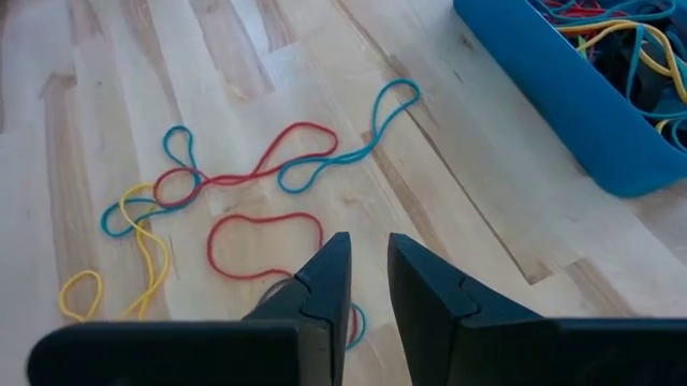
* **camera depth of the spot at pixel [68, 295]:** 25.0 cm
* **Distance (the spot at pixel [68, 295], the spot at pixel [437, 284]):** 28.6 cm
* **distance from the spot at pixel [566, 199] to the spot at pixel [382, 206]:** 12.6 cm
* **the spot at pixel [664, 135] distance to camera:** 23.7 cm
* **estimated depth of the spot at pixel [437, 284]:** 7.2 cm
* **lens-to-spot at pixel [566, 199] distance:** 23.9 cm
* **the spot at pixel [382, 206] depth (from camera):** 25.2 cm
